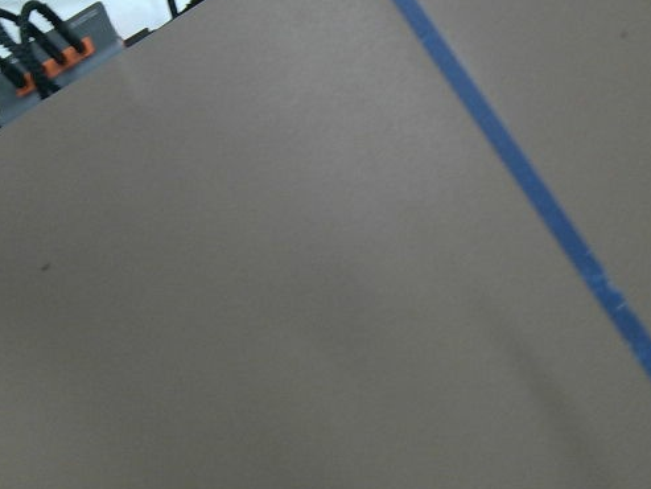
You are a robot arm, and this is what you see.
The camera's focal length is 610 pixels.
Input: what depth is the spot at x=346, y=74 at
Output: 11.7 in
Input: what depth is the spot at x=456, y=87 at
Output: 11.4 in
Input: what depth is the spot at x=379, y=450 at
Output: 10.4 in
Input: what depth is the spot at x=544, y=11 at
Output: 11.4 in
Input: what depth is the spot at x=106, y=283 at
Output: 11.7 in
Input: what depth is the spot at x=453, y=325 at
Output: 10.6 in
